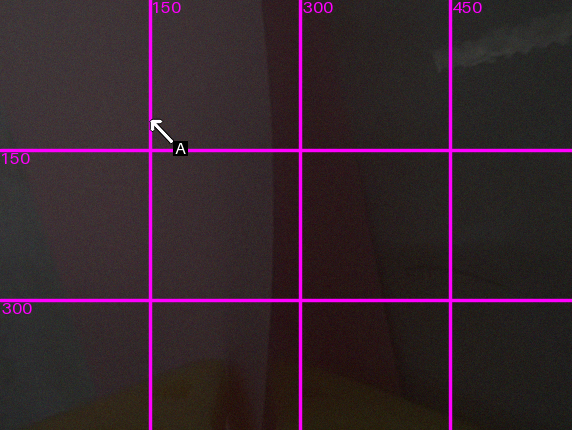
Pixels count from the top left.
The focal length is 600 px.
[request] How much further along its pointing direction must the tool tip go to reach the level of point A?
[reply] about 26 mm
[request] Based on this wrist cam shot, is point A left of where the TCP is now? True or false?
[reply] true
